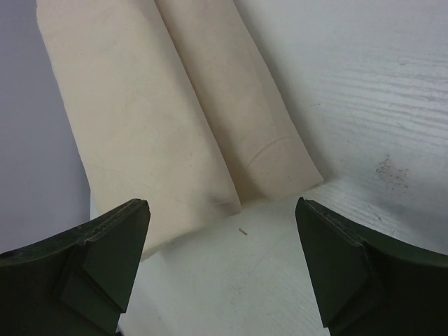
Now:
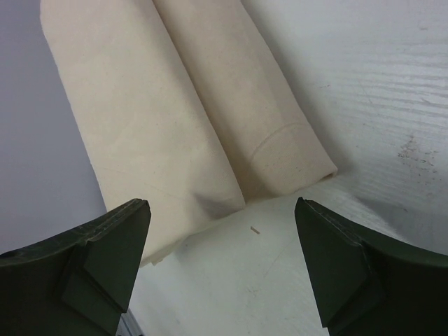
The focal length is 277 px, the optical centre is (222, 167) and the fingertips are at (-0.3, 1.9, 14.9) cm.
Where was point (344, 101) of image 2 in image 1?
[332, 120]
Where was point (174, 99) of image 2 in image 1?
[177, 107]
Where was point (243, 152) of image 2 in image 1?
[240, 160]
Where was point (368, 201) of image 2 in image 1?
[348, 209]
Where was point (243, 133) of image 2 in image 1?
[240, 142]
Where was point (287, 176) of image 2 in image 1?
[279, 184]
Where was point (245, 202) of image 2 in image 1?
[241, 207]
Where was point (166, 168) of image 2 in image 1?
[166, 170]
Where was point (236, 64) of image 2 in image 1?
[236, 79]
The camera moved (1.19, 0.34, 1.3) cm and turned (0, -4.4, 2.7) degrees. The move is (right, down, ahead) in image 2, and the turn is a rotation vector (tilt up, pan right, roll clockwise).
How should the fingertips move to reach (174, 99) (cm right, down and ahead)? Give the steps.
Same point in image 1: (177, 107)
Lens distortion: small
With the camera's turn undone = (177, 107) rotated by (0, 4.4, -2.7) degrees = (196, 109)
Shift in x = 196 - 174 = 22 px
Pixels from centre = 196 - 222 = -26 px
Depth = (focal length * move right - pixels from centre * move ahead) / shift = (277 * 1.19 - (-26) * 1.3) / 22 = (329.63 - (-33.8)) / 22 = 363.43 / 22 = 16.5 cm
Right of the camera = (x - centre x) * depth / focal length = (174 - 222) * 16.5 / 277 = -2.9 cm
Down from the camera = (y - centre y) * depth / focal length = (99 - 167) * 16.5 / 277 = -4.1 cm
From the fingertips = (right, down, depth) - fingertips = (-2.9, -4.1, 16.5) - (-0.3, 1.9, 14.9) = (-2.6, -6.0, 1.6) cm
If I closed now, would that point be between the fingertips? no
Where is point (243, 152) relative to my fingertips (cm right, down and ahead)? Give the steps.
Same point in image 1: (240, 160)
Lens distortion: small
With the camera's turn undone = (240, 160) rotated by (0, 4.4, -2.7) degrees = (261, 159)
Shift in x = 261 - 243 = 18 px
Pixels from centre = 261 - 222 = 39 px
Depth = (focal length * move right - pixels from centre * move ahead) / shift = (277 * 1.19 - 39 * 1.3) / 18 = (329.63 - 50.7) / 18 = 278.93 / 18 = 15.5 cm
Right of the camera = (x - centre x) * depth / focal length = (243 - 222) * 15.5 / 277 = 1.2 cm
Down from the camera = (y - centre y) * depth / focal length = (152 - 167) * 15.5 / 277 = -0.8 cm
From the fingertips = (right, down, depth) - fingertips = (1.2, -0.8, 15.5) - (-0.3, 1.9, 14.9) = (1.5, -2.7, 0.6) cm
If I closed now, would that point be between the fingertips? no
